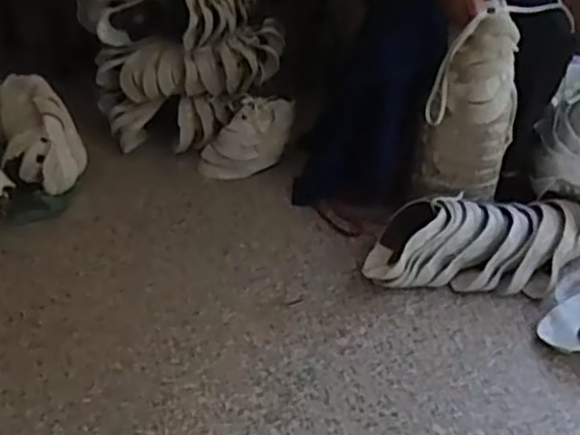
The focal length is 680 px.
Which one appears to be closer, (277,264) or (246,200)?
(277,264)

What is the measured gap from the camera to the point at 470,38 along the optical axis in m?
1.30

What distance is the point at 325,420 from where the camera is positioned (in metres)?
1.02

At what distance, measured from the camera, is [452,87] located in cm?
132.3

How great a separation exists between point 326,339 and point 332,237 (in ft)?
1.02

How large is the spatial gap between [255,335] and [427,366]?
0.29m

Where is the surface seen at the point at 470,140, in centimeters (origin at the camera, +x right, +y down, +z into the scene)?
(35.9, -15.2, 136.5)

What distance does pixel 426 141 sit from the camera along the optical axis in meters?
1.42

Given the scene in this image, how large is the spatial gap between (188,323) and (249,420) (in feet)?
0.78

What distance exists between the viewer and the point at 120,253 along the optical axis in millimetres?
1359

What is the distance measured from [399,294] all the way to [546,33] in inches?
23.97

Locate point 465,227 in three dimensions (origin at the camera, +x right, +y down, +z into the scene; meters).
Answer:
(0.331, 0.020, 1.299)

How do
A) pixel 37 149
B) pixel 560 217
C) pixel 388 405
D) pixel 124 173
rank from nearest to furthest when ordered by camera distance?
pixel 388 405 < pixel 560 217 < pixel 37 149 < pixel 124 173

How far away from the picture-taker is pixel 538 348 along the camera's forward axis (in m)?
1.18

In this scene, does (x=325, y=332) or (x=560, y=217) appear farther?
(x=560, y=217)

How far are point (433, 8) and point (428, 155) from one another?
29.5 centimetres

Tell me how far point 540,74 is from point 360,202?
1.508ft

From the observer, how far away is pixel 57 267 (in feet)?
4.30

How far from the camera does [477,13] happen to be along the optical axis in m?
1.30

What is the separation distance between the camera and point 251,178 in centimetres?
164.1

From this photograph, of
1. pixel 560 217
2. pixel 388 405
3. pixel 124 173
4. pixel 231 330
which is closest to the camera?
pixel 388 405

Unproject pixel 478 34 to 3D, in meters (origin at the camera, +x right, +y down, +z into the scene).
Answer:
(0.357, -0.345, 1.298)

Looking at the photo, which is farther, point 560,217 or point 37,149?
point 37,149
